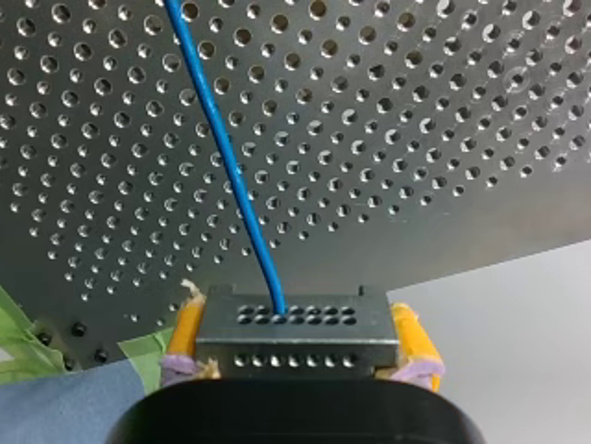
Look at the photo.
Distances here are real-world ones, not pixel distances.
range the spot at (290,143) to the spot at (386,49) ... 73 millimeters
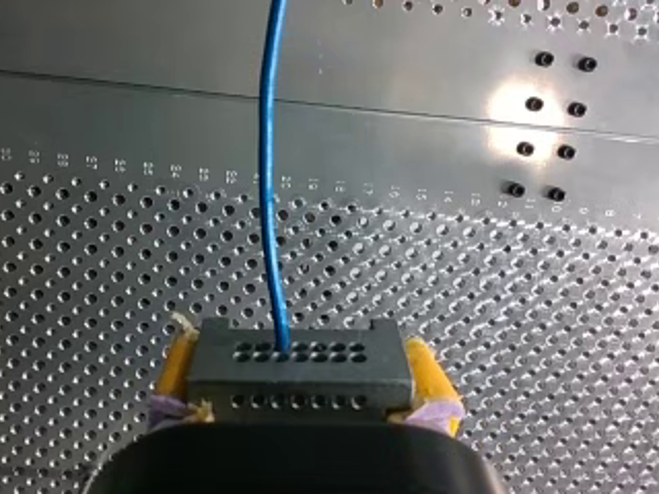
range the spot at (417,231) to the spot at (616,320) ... 175 millimeters
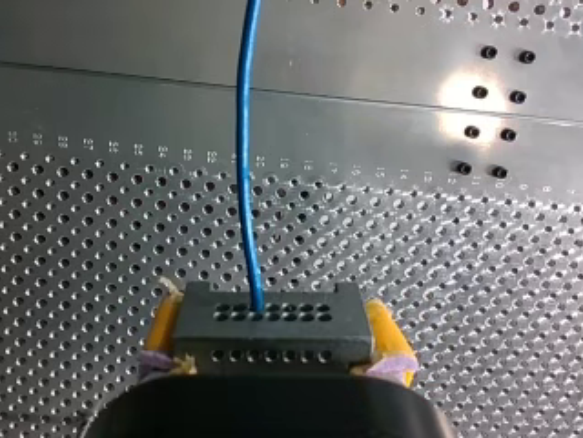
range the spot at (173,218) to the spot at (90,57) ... 141 millimeters
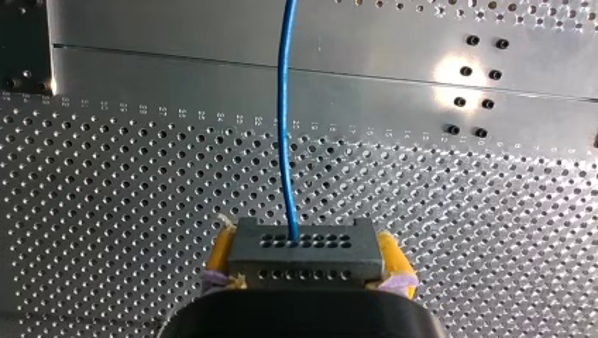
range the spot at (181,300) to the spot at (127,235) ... 102 millimeters
